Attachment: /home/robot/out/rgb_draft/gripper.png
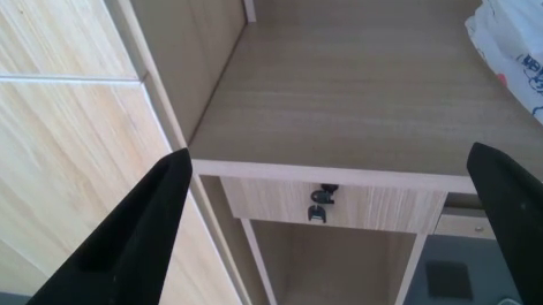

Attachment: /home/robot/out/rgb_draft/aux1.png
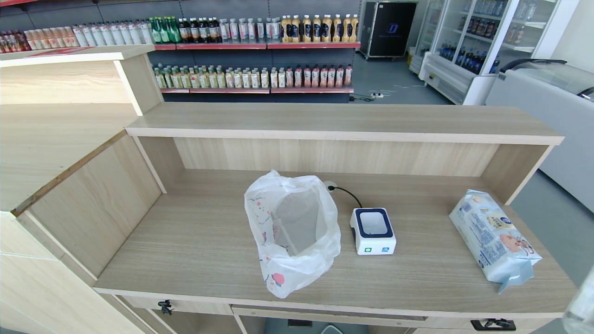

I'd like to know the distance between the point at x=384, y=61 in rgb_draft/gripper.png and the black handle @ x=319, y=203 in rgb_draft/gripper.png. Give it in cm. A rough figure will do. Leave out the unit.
24

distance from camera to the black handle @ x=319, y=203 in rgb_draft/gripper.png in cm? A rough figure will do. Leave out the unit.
46

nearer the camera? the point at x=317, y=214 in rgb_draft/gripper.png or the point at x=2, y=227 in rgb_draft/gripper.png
point at x=317, y=214 in rgb_draft/gripper.png

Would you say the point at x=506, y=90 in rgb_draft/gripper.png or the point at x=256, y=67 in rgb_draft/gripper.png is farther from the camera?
point at x=256, y=67 in rgb_draft/gripper.png

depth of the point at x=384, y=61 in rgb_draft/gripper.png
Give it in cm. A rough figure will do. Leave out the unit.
55

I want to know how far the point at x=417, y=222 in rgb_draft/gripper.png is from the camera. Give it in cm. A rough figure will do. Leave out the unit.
50

